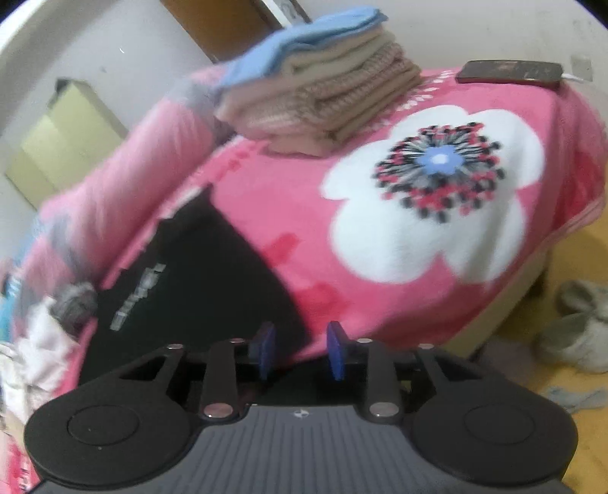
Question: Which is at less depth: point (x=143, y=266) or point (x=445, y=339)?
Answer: Point (x=445, y=339)

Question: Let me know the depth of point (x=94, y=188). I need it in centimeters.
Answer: 66.5 cm

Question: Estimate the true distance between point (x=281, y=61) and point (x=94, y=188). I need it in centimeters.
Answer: 72.4 cm

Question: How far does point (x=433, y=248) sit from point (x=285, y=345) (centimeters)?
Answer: 13.2 cm

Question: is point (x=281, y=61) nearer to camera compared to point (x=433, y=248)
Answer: No

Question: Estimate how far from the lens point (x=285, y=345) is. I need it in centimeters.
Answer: 19.7 cm

